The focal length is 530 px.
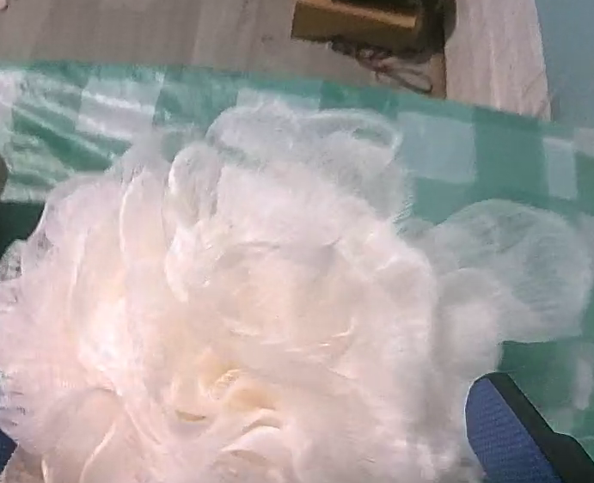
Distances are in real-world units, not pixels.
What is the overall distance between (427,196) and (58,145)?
175mm

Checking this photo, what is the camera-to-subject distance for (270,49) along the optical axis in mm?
981

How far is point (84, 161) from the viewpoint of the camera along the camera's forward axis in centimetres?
23.3

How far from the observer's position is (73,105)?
0.783ft

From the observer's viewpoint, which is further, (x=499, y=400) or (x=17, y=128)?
(x=17, y=128)

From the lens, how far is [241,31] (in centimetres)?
98.6

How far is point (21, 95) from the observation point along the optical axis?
238mm

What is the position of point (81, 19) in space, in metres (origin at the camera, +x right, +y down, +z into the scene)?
(-0.442, -0.465, 0.974)

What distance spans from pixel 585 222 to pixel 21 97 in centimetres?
29.2

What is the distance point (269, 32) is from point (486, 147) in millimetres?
842

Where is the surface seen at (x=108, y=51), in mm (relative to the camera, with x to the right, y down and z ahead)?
(-368, -379, 960)

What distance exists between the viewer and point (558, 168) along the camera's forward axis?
0.245 meters

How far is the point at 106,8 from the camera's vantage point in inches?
38.72

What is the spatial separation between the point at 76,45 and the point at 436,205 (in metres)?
0.961

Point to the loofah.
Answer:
(260, 361)

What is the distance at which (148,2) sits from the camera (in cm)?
99.1
